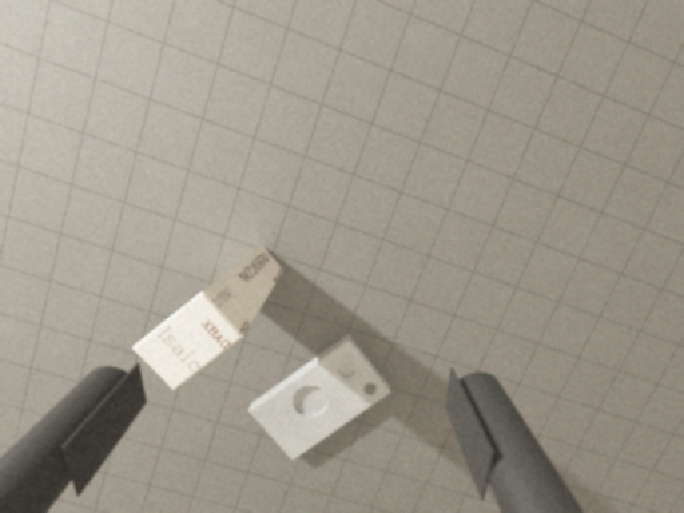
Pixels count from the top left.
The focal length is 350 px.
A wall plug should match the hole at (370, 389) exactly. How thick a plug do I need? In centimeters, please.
1 cm

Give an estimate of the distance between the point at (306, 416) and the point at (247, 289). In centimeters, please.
14 cm

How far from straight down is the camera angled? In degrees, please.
11 degrees

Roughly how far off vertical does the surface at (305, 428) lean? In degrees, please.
90 degrees

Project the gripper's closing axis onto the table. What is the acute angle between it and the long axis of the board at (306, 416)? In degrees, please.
38 degrees

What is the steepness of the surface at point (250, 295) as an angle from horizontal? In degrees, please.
90 degrees

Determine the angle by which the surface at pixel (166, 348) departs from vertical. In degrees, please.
90 degrees

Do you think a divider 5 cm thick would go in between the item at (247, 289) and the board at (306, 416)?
yes

